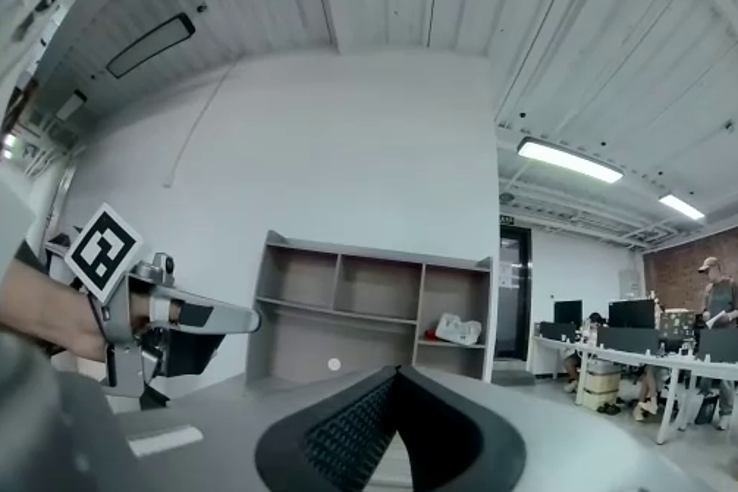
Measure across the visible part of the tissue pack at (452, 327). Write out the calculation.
Physical span ≈ 15.9 cm
Opposite edges: (437, 323), (479, 336)
Span in the image = sqrt((479 - 437)^2 + (336 - 323)^2) = 44 px
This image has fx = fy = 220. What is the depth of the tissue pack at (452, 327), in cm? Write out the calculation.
Depth = focal length * physical span / span in the image = 220 * 15.9 / 44 = 79.5 cm
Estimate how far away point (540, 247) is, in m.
3.695
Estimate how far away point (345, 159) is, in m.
0.999
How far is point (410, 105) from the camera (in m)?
1.087
